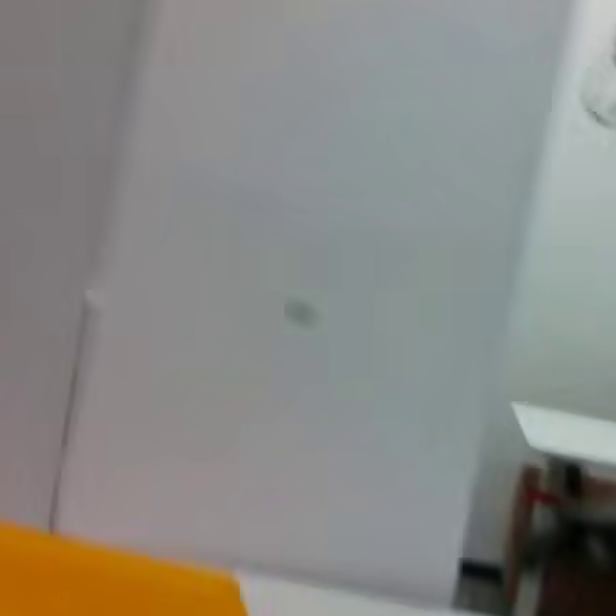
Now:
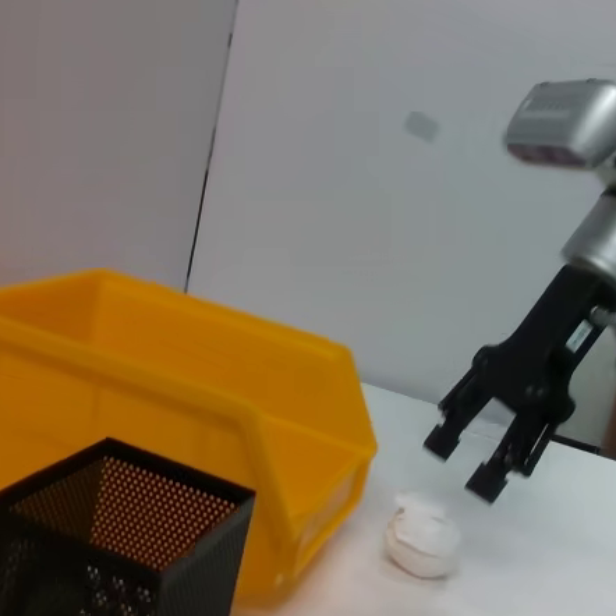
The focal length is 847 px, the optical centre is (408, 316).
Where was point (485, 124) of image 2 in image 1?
[363, 307]
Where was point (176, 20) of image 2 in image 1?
[42, 236]
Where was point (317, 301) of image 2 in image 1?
[204, 494]
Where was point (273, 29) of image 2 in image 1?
[144, 229]
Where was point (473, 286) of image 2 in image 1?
[364, 464]
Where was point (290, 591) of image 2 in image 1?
out of view
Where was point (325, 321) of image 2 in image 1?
[214, 514]
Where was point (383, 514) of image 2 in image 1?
out of view
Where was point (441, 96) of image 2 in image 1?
[317, 283]
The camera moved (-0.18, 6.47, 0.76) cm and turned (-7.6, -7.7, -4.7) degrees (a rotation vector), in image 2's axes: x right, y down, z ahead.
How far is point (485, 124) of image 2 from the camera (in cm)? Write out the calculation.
Same point in image 1: (363, 307)
Lens distortion: small
Without the rotation = (363, 307) rotated by (7.6, 7.7, 4.7) degrees = (483, 195)
Disparity in y = 195 - 124 = 71 px
Pixels from centre = 195 - 316 = -121 px
Depth = (focal length * move down - pixels from centre * move ahead) / disparity = (847 * 6.47 - (-121) * 0.76) / 71 = (5480.09 - (-91.96)) / 71 = 5572.05 / 71 = 78.5 cm
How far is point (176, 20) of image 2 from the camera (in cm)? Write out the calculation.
Same point in image 1: (42, 236)
Lens distortion: small
Without the rotation = (42, 236) rotated by (7.6, 7.7, 4.7) degrees = (176, 102)
Disparity in y = 102 - 20 = 82 px
Pixels from centre = 102 - 316 = -214 px
Depth = (focal length * move down - pixels from centre * move ahead) / disparity = (847 * 6.47 - (-214) * 0.76) / 82 = (5480.09 - (-162.64)) / 82 = 5642.73 / 82 = 68.8 cm
